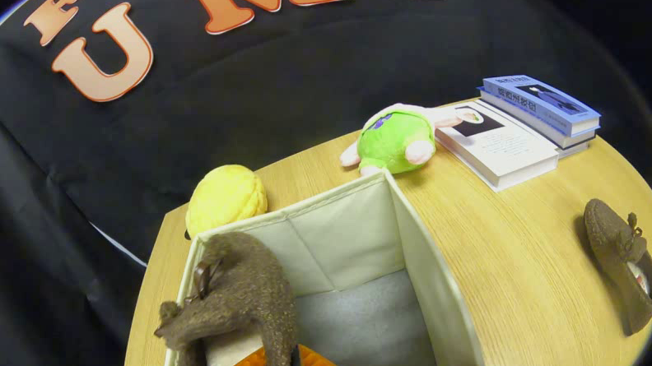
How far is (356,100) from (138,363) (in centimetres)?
81.5

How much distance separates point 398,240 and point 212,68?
601 millimetres

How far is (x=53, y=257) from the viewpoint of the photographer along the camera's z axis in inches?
18.33

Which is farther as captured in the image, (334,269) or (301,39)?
(301,39)

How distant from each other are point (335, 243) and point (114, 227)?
0.951 m

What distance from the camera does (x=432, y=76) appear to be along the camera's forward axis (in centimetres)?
66.1

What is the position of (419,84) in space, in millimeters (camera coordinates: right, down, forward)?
(263, -323, 675)

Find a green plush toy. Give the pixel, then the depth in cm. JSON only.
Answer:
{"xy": [398, 141], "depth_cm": 38.1}

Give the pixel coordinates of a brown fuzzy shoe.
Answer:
(617, 248)

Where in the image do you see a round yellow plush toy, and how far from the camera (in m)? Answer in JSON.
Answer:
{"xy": [225, 196], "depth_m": 0.423}

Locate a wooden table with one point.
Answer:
(524,292)

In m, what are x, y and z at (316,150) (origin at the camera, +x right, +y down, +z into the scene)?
(-0.022, -0.095, 0.672)

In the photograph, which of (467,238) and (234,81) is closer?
(467,238)

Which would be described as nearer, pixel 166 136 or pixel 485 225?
pixel 485 225

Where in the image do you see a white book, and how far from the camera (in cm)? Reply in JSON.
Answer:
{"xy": [498, 142], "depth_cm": 40.6}

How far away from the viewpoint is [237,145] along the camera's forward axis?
70.9 cm

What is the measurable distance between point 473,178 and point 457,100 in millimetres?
439

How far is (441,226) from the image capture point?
0.347 meters

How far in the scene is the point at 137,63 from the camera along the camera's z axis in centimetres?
49.9

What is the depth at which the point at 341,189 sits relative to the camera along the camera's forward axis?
21.6 centimetres

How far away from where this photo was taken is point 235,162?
73.6 centimetres

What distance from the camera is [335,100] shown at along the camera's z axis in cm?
67.9
